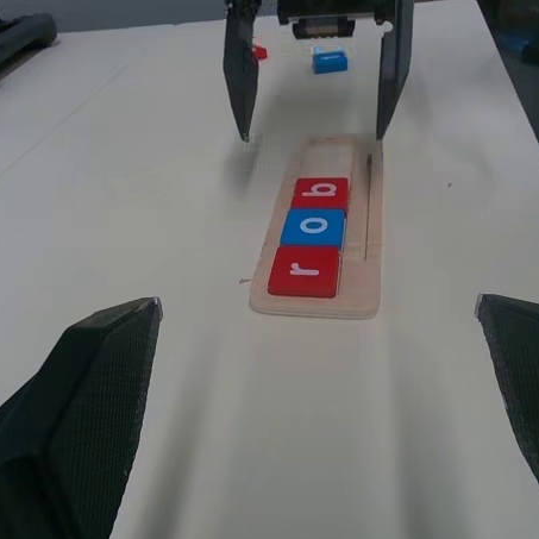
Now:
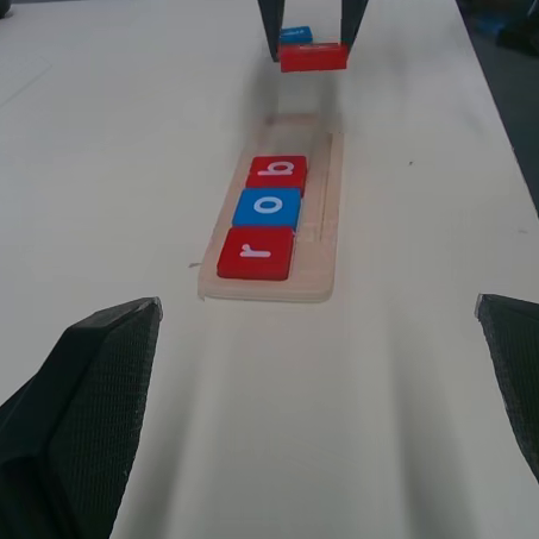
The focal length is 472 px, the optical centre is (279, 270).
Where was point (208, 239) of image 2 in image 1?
[256, 258]
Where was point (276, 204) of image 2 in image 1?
[322, 224]
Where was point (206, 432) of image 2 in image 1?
[264, 442]
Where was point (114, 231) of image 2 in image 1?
[166, 249]
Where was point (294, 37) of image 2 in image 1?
[329, 63]
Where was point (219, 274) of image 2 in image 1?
[269, 291]
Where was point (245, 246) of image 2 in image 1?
[294, 265]
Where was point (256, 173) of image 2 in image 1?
[300, 194]
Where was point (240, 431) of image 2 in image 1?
[297, 441]
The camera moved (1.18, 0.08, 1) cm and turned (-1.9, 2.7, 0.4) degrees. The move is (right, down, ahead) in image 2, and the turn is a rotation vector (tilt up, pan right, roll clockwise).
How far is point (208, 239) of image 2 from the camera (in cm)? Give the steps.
In image 1: (256, 258)
Lens distortion: small
Corrected for the turn = (256, 258) rotated by (1.9, -2.7, -0.4) degrees = (233, 242)
Disparity in x = 233 - 208 = 25 px
Pixels from centre = 233 - 279 = -46 px
Depth = (focal length * move right - pixels from centre * move ahead) / disparity = (472 * 1.18 - (-46) * 1) / 25 = (556.96 - (-46)) / 25 = 602.96 / 25 = 24.1 cm
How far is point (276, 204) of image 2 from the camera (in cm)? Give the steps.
In image 1: (322, 224)
Lens distortion: small
Corrected for the turn = (322, 224) rotated by (1.9, -2.7, -0.4) degrees = (299, 208)
Disparity in x = 299 - 276 = 23 px
Pixels from centre = 299 - 279 = 20 px
Depth = (focal length * move right - pixels from centre * move ahead) / disparity = (472 * 1.18 - 20 * 1) / 23 = (556.96 - 20) / 23 = 536.96 / 23 = 23.3 cm
